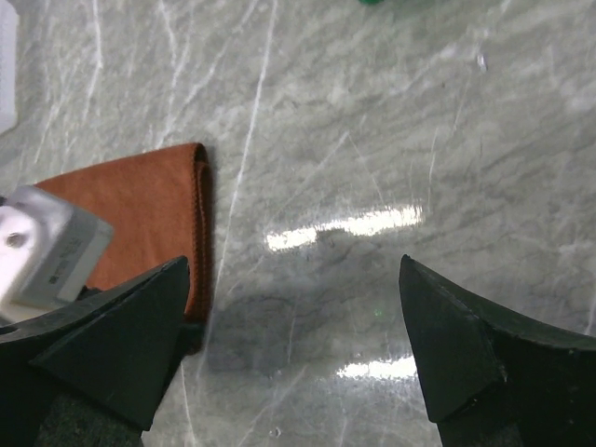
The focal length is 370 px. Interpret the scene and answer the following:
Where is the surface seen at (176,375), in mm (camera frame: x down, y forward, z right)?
(130, 307, -109)

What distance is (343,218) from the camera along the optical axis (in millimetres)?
235

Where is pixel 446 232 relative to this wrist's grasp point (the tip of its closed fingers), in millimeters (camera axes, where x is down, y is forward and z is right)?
(-12, 52, 83)

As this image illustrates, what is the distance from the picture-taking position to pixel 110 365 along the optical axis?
0.091m

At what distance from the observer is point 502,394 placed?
0.071 meters

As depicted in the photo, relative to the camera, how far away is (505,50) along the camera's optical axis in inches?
7.55

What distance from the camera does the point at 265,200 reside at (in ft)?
0.884

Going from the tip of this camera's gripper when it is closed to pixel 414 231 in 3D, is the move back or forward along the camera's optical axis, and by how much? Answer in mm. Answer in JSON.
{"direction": "forward", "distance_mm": 61}

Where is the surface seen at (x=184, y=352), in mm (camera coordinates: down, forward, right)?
(101, 281, -93)

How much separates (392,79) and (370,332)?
0.155m

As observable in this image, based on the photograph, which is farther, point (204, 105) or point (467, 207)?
point (204, 105)

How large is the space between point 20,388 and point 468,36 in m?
0.238

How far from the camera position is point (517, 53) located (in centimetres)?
18.9

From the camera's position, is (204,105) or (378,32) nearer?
(378,32)

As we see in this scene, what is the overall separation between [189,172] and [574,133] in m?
0.252

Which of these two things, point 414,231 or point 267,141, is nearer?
point 414,231

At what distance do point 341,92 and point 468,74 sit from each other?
7.9 cm

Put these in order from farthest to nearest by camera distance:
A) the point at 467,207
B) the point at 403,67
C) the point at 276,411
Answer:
the point at 276,411, the point at 403,67, the point at 467,207

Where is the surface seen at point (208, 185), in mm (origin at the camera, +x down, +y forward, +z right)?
(-29, 302, -80)

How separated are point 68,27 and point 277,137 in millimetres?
388

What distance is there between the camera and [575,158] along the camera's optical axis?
0.565 feet

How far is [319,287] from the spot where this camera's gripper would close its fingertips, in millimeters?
95

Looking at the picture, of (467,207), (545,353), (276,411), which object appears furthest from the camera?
(276,411)

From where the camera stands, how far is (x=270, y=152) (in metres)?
0.271

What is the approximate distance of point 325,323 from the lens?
0.774 ft

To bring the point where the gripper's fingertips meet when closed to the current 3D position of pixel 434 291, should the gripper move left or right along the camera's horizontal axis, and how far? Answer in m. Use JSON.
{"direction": "right", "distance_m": 0.044}
